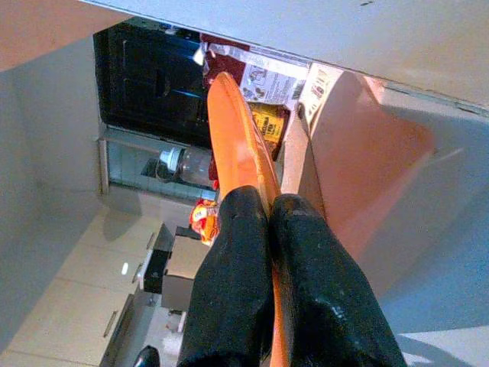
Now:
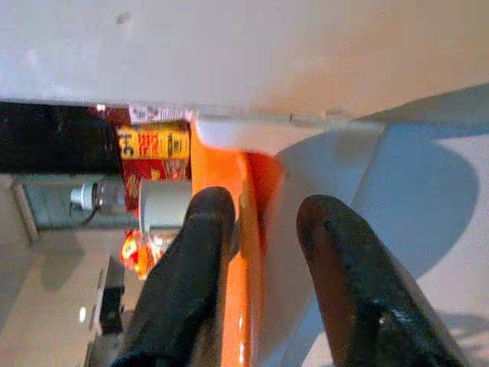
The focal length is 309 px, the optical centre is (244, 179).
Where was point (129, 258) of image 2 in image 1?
[198, 222]
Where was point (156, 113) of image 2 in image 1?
[262, 95]
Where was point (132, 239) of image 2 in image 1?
[203, 207]
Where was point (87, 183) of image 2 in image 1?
[176, 148]
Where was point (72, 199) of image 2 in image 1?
[161, 158]
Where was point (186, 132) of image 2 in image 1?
[282, 118]
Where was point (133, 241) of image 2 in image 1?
[204, 208]
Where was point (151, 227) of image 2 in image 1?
hidden
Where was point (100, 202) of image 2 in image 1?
[183, 167]
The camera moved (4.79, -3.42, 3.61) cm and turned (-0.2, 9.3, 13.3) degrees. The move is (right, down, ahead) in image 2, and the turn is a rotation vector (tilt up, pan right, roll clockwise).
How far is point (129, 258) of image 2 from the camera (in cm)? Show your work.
In image 1: (198, 222)
Lens distortion: small
Corrected for the turn = (198, 222) rotated by (0.2, -9.3, -13.3) degrees = (157, 238)
Disparity in x = 157 - 129 = 28 px
Pixels from centre = 157 - 244 = -87 px
Depth = (focal length · move right - pixels from centre · move ahead) / disparity = (309 · 4.79 - (-87) · 3.61) / 28 = (1480.11 - (-314.07)) / 28 = 1794.18 / 28 = 64.1 cm
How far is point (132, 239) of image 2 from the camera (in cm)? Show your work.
In image 1: (203, 207)
Lens distortion: small
Corrected for the turn = (203, 207) rotated by (0.2, -9.3, -13.3) degrees = (159, 222)
Disparity in x = 159 - 132 = 27 px
Pixels from centre = 159 - 244 = -85 px
Depth = (focal length · move right - pixels from centre · move ahead) / disparity = (309 · 4.79 - (-85) · 3.61) / 27 = (1480.11 - (-306.85)) / 27 = 1786.96 / 27 = 66.2 cm
